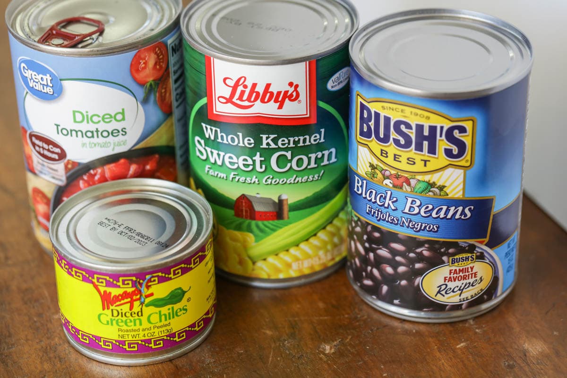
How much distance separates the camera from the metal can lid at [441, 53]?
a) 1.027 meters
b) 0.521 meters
b
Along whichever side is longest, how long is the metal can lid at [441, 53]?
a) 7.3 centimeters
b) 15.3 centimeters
a
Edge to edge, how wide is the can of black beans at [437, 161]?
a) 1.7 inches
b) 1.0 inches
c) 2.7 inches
c
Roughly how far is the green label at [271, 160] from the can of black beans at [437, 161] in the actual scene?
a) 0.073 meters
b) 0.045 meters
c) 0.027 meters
a
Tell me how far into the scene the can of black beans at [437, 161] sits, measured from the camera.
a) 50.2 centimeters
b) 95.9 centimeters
a
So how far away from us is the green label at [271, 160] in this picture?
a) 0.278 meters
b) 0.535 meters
b
